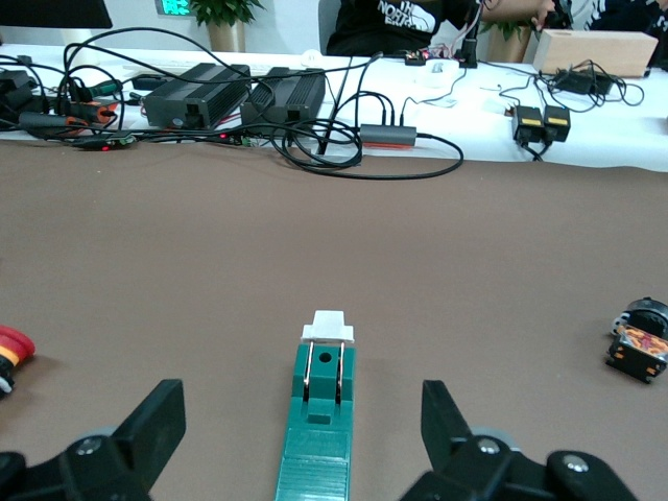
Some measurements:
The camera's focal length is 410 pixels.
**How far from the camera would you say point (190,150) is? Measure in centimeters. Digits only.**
65.0

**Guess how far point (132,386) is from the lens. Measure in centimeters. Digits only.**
31.5

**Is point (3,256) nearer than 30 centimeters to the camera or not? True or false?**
False

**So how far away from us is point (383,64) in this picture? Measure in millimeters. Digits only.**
1131

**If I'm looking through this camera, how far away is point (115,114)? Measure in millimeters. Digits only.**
735

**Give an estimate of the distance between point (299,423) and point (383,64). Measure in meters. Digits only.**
1.094

